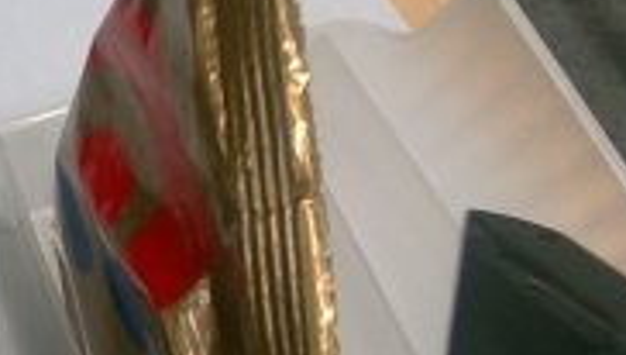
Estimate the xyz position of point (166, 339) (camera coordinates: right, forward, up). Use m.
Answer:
(-0.016, 0.080, -0.018)

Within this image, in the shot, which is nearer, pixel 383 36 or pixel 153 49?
pixel 153 49

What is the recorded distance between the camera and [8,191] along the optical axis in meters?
0.211

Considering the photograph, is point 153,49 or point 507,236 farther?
point 507,236

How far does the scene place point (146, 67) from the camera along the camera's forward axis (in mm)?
77

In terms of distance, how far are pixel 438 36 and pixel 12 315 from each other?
6.29 inches

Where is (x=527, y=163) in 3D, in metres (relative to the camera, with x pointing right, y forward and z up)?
(0.060, 0.233, 0.003)

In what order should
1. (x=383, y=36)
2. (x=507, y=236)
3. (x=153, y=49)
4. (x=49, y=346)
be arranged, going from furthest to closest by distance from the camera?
(x=383, y=36) > (x=49, y=346) > (x=507, y=236) > (x=153, y=49)

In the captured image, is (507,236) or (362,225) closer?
(507,236)

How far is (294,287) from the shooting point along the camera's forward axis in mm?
67

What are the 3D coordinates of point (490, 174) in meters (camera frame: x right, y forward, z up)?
(0.051, 0.240, 0.000)

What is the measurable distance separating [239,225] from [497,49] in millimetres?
176

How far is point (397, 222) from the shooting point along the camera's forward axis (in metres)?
0.243

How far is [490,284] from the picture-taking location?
0.095m

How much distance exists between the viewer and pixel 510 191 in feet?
0.781

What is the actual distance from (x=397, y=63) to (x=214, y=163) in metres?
0.182

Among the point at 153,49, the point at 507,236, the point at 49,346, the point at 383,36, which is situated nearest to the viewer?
the point at 153,49

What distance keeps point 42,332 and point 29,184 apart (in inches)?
2.07

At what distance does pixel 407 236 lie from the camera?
24.3cm

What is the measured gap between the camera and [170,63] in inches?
2.79

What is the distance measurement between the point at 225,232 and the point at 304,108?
0.014 meters

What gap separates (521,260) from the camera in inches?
3.64
